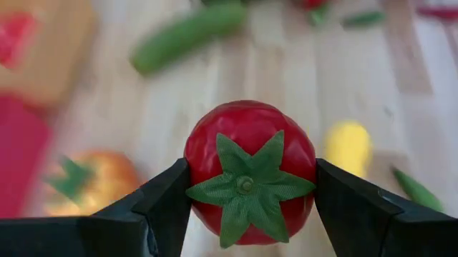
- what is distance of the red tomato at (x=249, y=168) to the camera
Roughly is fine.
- 3 in
